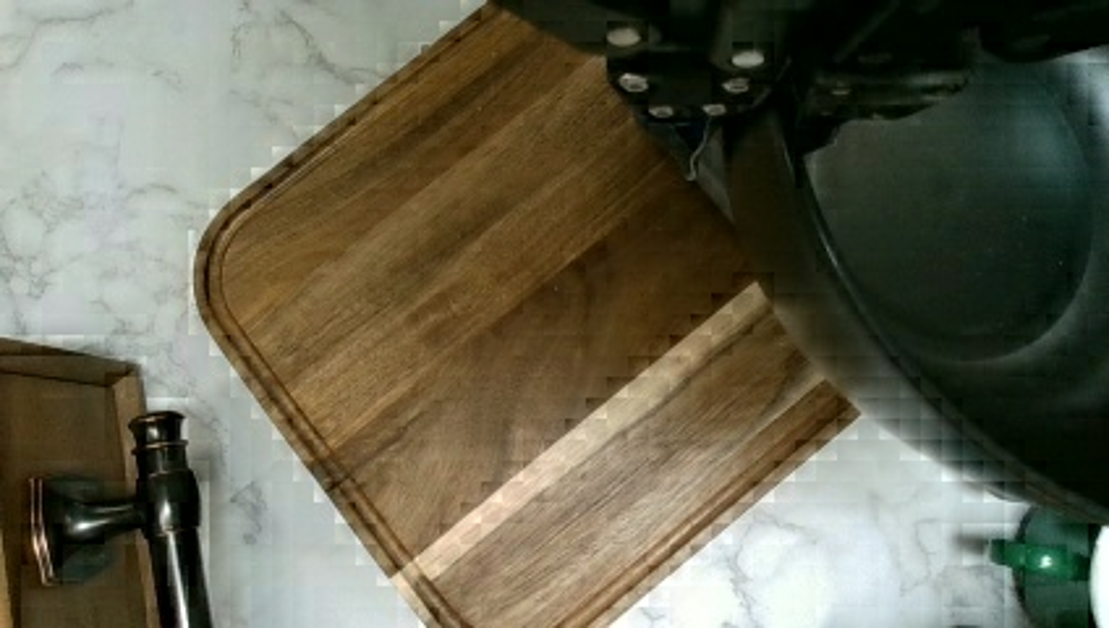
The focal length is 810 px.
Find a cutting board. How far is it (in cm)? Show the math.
Location: (537, 385)
Opposite edges: (341, 119), (681, 560)
Size in the image = √((681 - 341)² + (560 - 119)²) = 557 px
Actual size ≈ 31.4 cm
Depth = focal length · actual size / size in the image = 810 · 31.4 / 557 = 45.7 cm
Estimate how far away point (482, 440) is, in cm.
43.7
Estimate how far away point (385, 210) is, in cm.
46.2
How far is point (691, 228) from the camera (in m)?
0.45
